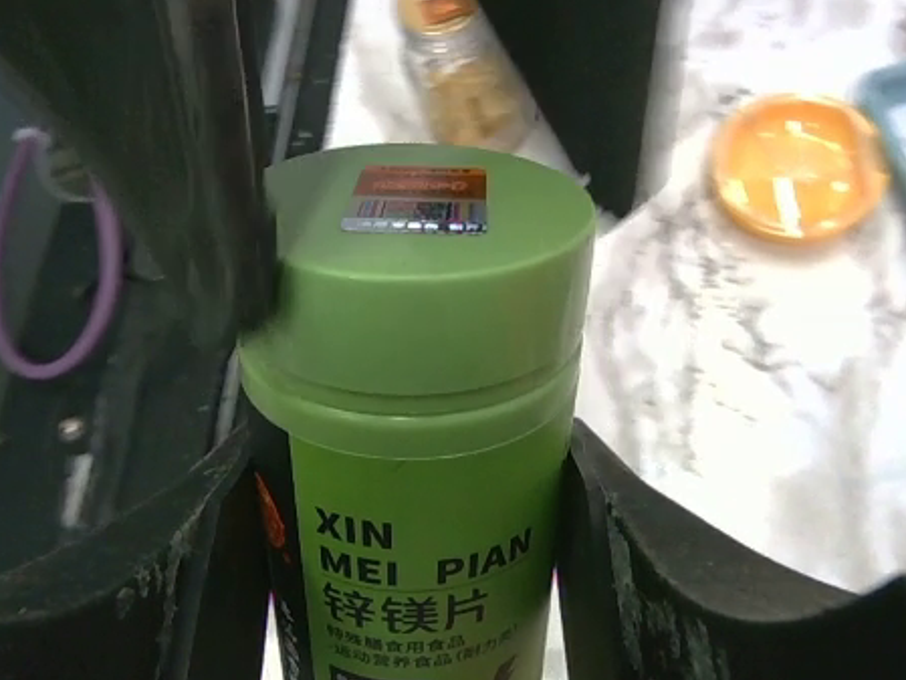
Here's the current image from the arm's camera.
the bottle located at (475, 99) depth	0.37 m.
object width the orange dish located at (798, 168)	0.07 m.
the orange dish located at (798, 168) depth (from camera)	0.36 m.
